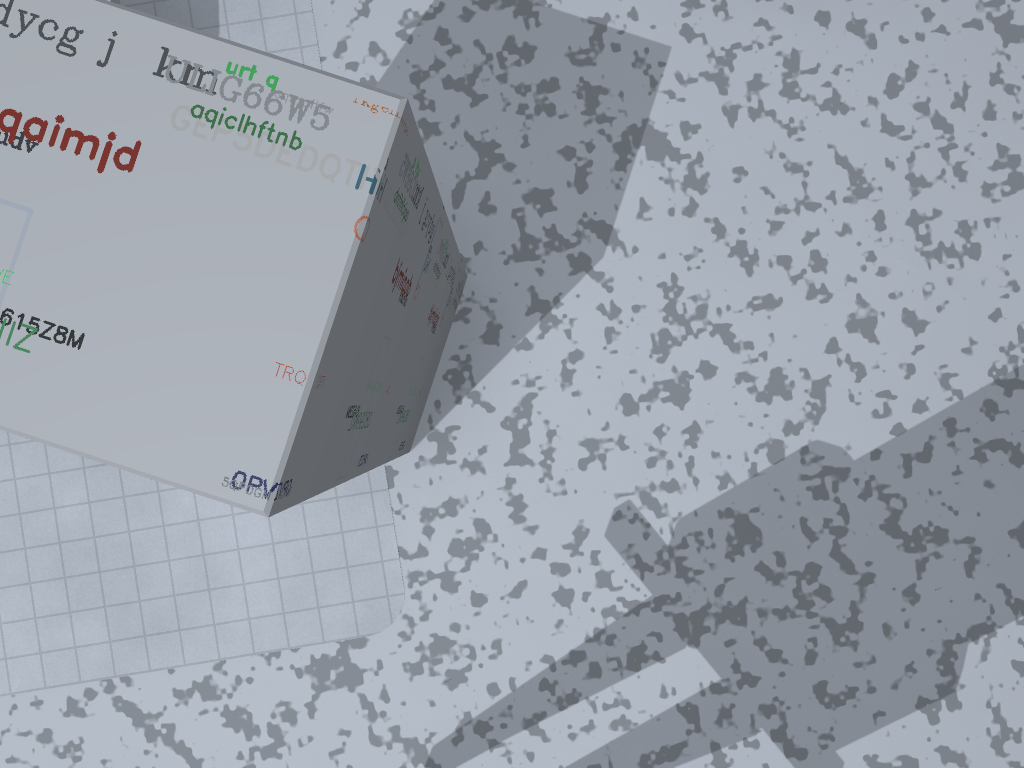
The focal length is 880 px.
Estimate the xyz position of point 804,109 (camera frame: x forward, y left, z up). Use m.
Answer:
(0.318, -0.106, 0.099)

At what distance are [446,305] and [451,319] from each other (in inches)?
1.20

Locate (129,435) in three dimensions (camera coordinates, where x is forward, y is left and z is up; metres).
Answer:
(0.130, 0.057, -0.008)

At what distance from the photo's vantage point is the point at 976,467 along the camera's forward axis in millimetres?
315

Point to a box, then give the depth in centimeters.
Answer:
(211, 257), 13.1 centimeters

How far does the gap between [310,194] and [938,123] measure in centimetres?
27.1

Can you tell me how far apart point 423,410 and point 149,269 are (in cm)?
18.7

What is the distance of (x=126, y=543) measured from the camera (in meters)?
0.314

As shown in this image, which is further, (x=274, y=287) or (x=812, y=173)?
(x=812, y=173)

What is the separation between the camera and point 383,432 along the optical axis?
0.745ft

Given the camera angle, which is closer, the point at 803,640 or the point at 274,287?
the point at 274,287

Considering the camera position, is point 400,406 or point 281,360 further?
point 400,406

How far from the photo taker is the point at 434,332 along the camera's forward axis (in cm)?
26.9

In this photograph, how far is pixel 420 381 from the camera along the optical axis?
0.900ft

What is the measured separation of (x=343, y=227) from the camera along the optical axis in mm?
131

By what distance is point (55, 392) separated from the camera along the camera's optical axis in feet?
0.427

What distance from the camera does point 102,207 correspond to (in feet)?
0.430

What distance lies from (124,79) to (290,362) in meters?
0.049
